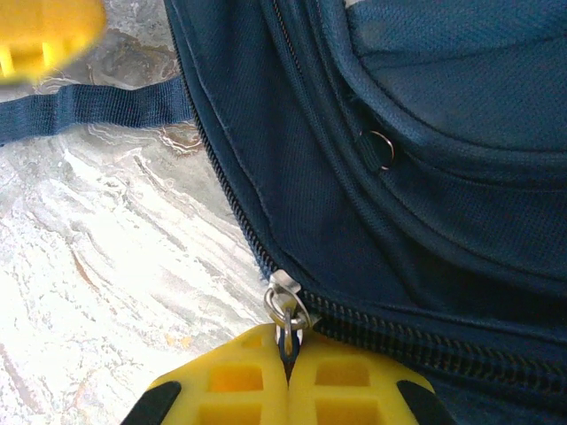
Looking at the dark strap at column 89, row 110 and the bag at column 425, row 177, the camera sits closer to the bag.
As far as I can tell, the surface at column 156, row 298 is 153 millimetres from the camera.
The vector from the dark strap at column 89, row 110 to the bag at column 425, row 177 has a length of 163 millimetres.
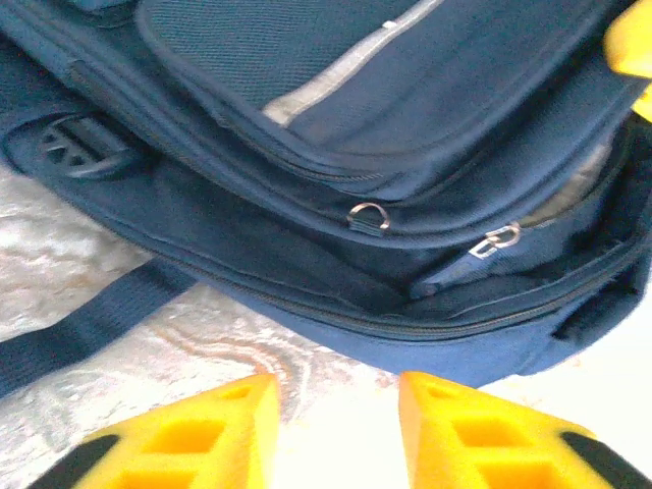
Looking at the flat dark webbing strap at column 92, row 321 and the surface at column 258, row 384, the camera sits closer to the surface at column 258, row 384.
As far as I can tell, the surface at column 228, row 403 is 75 millimetres from the camera.
The vector from the flat dark webbing strap at column 92, row 321 to the surface at column 173, row 271 has a length of 45 millimetres.
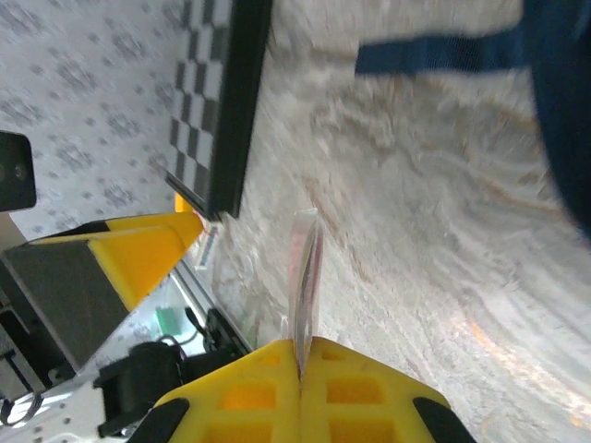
Looking at the surface at column 216, row 267 and the surface at column 149, row 282, the camera sits closer to the surface at column 149, row 282.
As far as I can tell, the thin case at column 305, row 258 is 85 millimetres from the camera.
The vector from the surface at column 354, row 73 to the thin case at column 305, row 258 has a length of 244 millimetres.
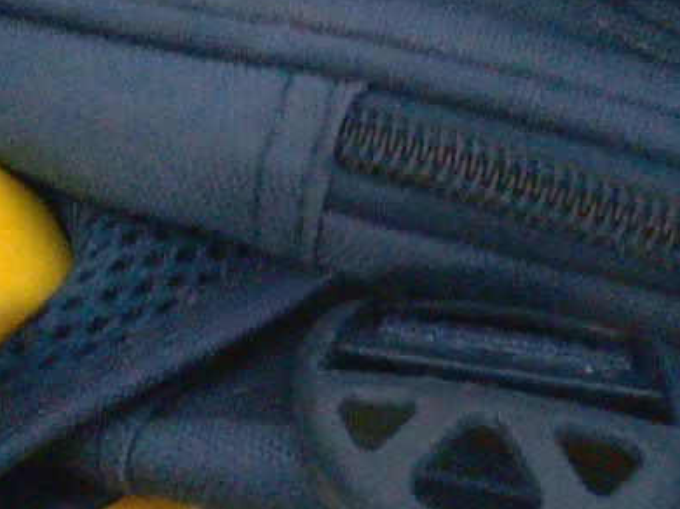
As far as I can tell, the surface at column 37, row 436 is 66 millimetres from the camera.
The vector from the surface at column 117, row 468 to the surface at column 61, row 255 has a length of 27 millimetres.
